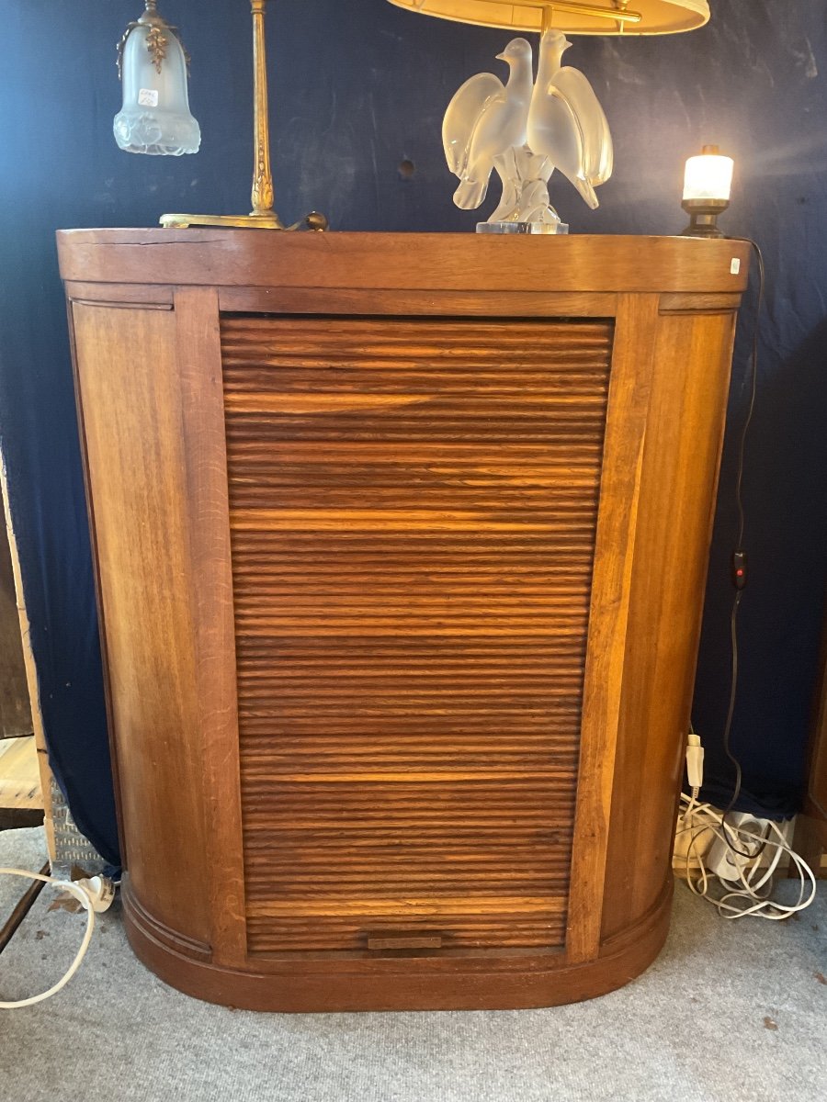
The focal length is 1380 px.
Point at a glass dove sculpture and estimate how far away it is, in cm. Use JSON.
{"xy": [526, 132], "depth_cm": 174.4}
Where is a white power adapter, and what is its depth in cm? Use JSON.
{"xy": [737, 845], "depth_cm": 216.7}
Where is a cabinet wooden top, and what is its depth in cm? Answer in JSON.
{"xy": [399, 263], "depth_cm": 161.1}
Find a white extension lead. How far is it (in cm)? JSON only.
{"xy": [743, 855], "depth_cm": 215.8}
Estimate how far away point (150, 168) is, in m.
1.939
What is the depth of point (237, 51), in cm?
190.4
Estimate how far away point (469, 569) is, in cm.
172.4
